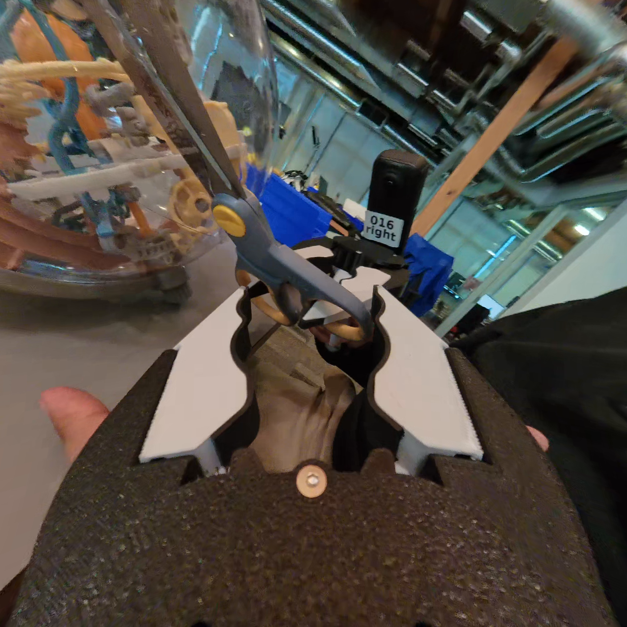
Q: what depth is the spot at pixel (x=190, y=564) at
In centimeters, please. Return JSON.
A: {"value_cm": 4.2}
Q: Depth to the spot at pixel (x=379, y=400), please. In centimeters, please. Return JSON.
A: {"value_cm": 7.3}
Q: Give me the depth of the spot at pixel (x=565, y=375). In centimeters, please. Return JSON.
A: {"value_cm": 22.4}
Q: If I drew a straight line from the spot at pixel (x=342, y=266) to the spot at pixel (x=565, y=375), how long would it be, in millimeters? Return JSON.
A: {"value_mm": 212}
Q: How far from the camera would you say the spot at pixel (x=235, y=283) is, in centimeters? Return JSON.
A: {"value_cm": 29.7}
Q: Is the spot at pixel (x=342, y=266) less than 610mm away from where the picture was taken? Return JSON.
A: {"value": true}
